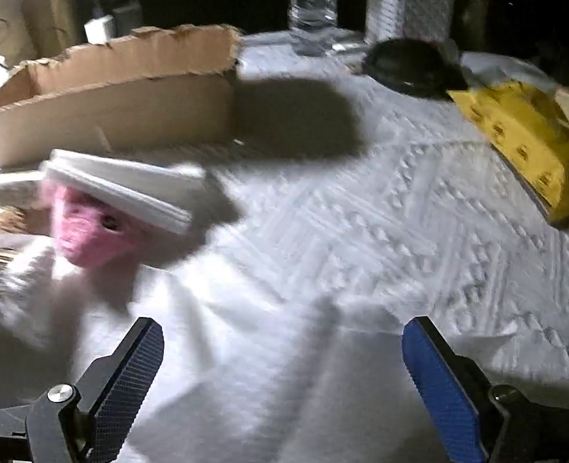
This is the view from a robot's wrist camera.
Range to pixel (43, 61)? Somewhere near 30.8 cm.
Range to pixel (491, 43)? Somewhere near 42.5 cm.
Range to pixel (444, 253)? Somewhere near 20.4 cm.
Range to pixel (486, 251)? Somewhere near 20.3 cm.
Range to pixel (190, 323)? Somewhere near 17.6 cm.
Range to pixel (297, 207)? Somewhere near 23.4 cm.
